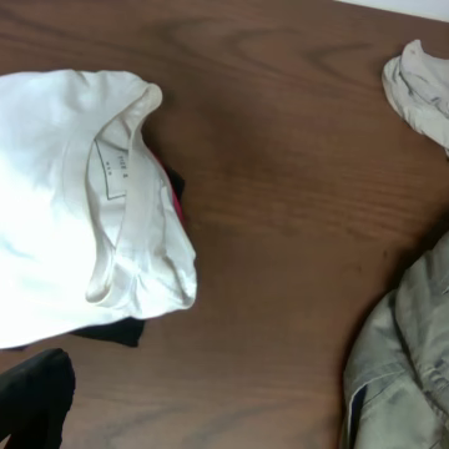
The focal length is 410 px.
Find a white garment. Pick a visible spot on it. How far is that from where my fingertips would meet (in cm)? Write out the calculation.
Where the fingertips would meet: at (260, 368), depth ≈ 9.5 cm
White garment: at (60, 248), depth ≈ 29.3 cm
Ahead = object depth - fingertip depth = 29.3 - 9.5 = 19.8 cm
Right of the fingertips ≈ -14.7 cm
Down from the fingertips ≈ -1.6 cm
Distance = sqrt(ahead^2 + right^2 + down^2) = sqrt(19.8^2 + (-14.7)^2 + (-1.6)^2) = 24.7 cm
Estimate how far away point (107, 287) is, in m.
0.314
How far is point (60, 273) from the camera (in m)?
0.300
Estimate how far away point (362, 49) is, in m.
0.570
